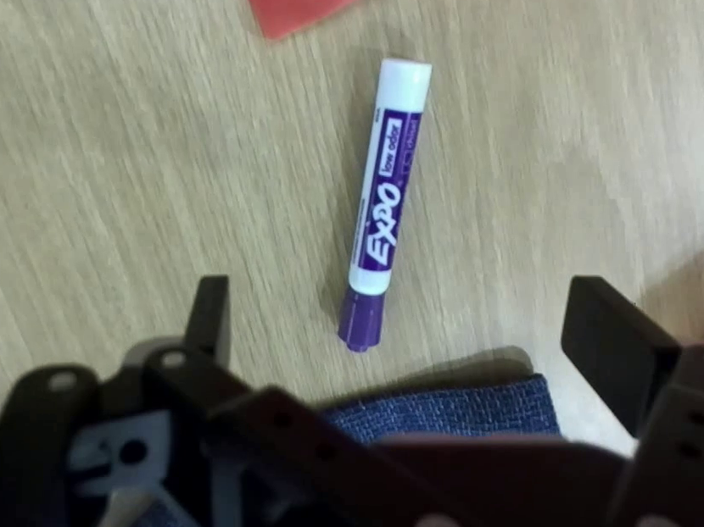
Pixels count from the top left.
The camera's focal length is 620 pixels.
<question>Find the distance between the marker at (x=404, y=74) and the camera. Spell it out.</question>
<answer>twenty-two centimetres</answer>
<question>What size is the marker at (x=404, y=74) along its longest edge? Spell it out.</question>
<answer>twelve centimetres</answer>
